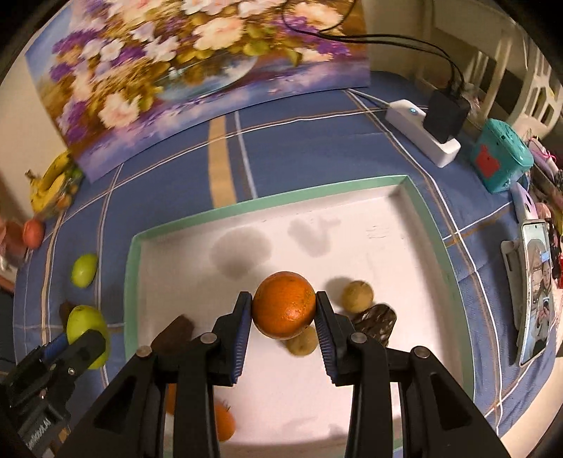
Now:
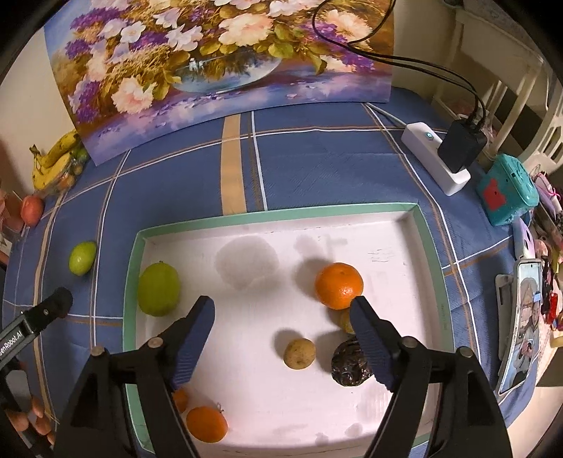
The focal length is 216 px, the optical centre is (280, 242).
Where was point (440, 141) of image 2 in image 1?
[424, 114]
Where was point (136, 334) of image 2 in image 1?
[138, 337]
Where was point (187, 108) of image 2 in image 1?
[172, 116]
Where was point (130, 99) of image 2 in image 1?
[116, 114]
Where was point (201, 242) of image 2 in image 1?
[195, 239]
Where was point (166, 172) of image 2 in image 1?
[158, 178]
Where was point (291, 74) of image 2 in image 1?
[269, 70]
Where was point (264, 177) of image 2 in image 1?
[251, 169]
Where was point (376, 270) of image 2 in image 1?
[374, 247]
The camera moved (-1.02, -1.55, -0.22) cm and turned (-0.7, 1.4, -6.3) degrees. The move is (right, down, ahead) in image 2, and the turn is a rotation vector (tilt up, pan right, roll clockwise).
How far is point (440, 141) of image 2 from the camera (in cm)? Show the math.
Match in image 1: (424, 114)
Lens distortion: too large to triangulate
Depth ~ 22.1 cm
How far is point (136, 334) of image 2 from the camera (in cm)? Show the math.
Match in image 1: (138, 337)
Lens distortion: too large to triangulate
Depth ~ 16.3 cm
